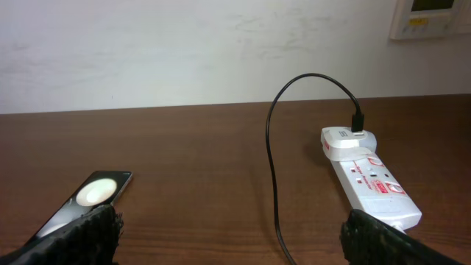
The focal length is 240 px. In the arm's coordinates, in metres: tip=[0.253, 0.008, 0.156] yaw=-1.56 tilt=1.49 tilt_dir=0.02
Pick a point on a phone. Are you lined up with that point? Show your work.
Phone: at (98, 191)
Going straight down, the gripper lands: below the image
Gap right in the image ≈ -0.217 m
Gap up in the image ≈ 0.198 m
Image right, in the arm's axes = (cos(yaw), sin(yaw)) = (cos(-1.56), sin(-1.56)) = (0.011, -1.000)
Image up, in the arm's axes = (-sin(yaw), cos(yaw)) = (1.000, 0.011)
Move = gap right × image right + gap up × image up = -0.217 × (0.011, -1.000) + 0.198 × (1.000, 0.011) = (0.196, 0.219) m
New position = tip + move = (0.253, 0.008) + (0.196, 0.219) = (0.449, 0.227) m
Length of the move = √(0.196² + 0.219²) = 0.294 m
Lined up (within 0.02 m)? 0.294 ≥ 0.02, so no
